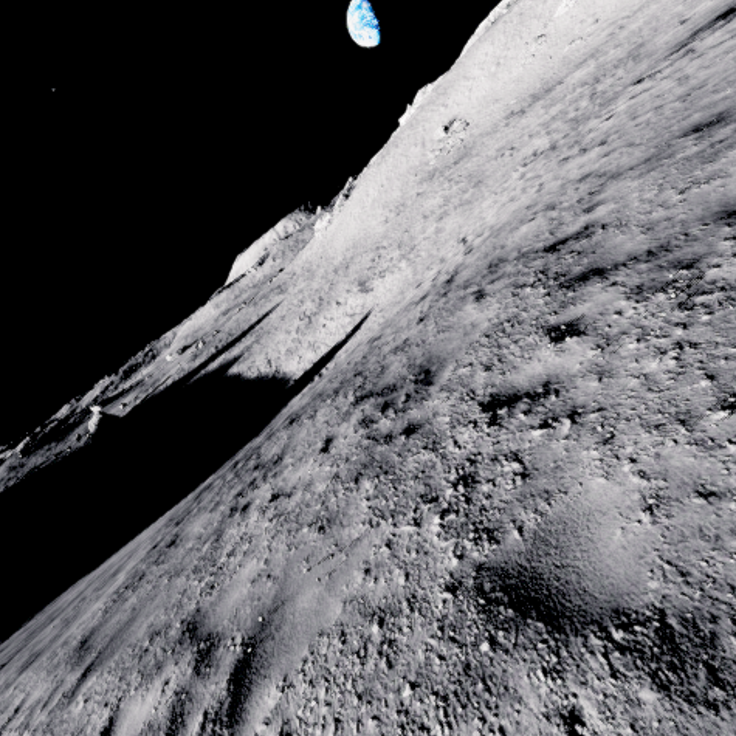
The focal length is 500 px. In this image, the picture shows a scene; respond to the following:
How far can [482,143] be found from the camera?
48272 millimetres

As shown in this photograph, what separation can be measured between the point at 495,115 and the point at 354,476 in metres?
57.7

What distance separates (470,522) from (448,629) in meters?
0.81

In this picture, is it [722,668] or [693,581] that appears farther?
[693,581]

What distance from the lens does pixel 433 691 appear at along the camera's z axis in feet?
9.02

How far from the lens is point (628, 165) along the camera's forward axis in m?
8.57

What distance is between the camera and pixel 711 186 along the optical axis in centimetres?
530

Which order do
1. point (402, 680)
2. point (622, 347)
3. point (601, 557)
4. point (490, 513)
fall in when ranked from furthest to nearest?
point (622, 347) → point (490, 513) → point (402, 680) → point (601, 557)

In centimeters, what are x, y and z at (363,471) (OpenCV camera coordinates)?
(-4, 115, 581)

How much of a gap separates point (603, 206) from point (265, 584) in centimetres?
705

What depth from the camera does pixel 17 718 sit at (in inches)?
292

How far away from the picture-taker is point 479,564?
128 inches

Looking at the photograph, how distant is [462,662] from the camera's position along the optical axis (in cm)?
276

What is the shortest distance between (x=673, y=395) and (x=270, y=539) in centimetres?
461

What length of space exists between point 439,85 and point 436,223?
49.4 metres

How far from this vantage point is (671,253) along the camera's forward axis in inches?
187

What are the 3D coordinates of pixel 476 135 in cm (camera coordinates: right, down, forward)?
(1238, -2655, 5376)

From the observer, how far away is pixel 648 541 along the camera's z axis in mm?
2533

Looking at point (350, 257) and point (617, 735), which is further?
point (350, 257)

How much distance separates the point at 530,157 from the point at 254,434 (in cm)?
2311

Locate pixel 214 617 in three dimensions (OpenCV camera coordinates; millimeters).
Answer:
(-1559, 2515, 5374)

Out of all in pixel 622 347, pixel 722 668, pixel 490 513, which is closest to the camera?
pixel 722 668

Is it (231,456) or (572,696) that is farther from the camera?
(231,456)
